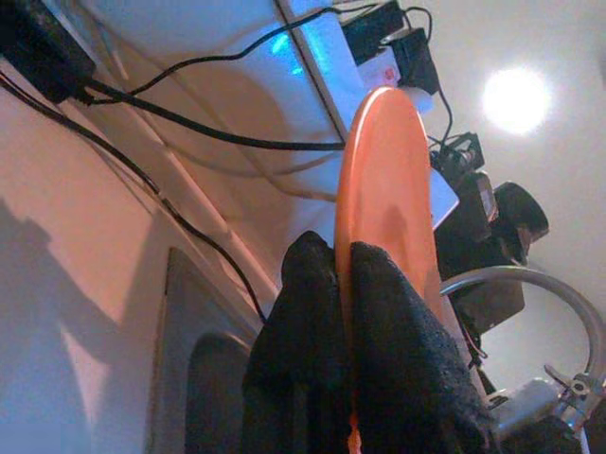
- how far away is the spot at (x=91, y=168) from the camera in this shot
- about 29.9 cm
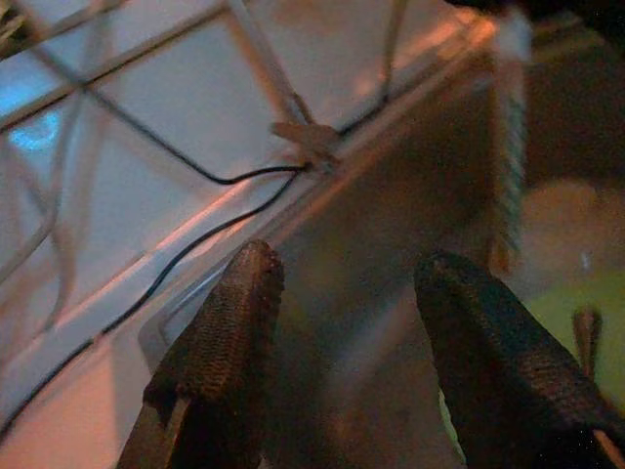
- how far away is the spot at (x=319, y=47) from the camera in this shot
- about 48.0 cm
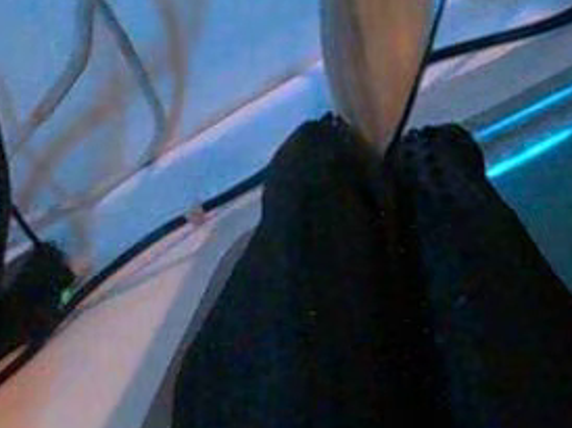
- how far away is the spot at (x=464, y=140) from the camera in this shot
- about 9.1 cm
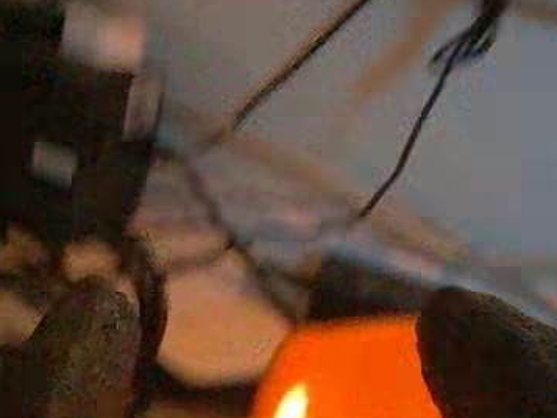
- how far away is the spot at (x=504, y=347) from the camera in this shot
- about 8.2 cm
